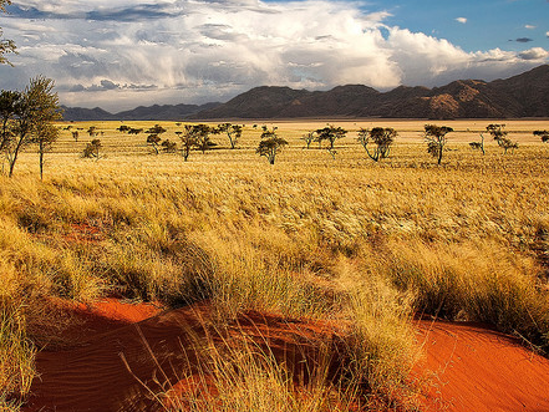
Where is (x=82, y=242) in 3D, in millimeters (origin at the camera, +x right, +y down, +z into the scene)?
(-4772, 863, 12591)

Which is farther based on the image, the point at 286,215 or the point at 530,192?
the point at 530,192

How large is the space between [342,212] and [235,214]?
18.3 ft

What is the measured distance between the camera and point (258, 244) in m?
12.7

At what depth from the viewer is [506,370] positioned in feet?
23.6

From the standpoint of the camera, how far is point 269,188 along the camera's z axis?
94.9ft

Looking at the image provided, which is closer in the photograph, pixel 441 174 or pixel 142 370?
pixel 142 370

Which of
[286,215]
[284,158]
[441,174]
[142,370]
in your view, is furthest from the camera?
[284,158]

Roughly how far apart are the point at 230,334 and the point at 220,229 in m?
8.19

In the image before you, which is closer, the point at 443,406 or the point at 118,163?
the point at 443,406

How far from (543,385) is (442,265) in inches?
138

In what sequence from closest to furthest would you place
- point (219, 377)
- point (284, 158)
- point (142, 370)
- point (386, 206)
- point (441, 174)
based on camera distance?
point (219, 377) → point (142, 370) → point (386, 206) → point (441, 174) → point (284, 158)

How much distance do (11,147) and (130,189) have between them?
9.25 meters

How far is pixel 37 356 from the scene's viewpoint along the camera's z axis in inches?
239

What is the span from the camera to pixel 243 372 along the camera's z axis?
4.32 m

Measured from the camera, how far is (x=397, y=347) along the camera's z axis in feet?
18.9

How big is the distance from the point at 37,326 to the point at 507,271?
7715 millimetres

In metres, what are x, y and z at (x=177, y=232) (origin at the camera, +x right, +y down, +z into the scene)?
(-2.83, 0.67, 14.70)

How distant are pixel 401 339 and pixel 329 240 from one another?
34.5 ft

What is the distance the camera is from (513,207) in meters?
27.1

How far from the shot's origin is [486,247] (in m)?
15.3

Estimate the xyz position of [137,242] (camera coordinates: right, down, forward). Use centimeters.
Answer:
(-340, 83, 1262)

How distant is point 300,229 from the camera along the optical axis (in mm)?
17478
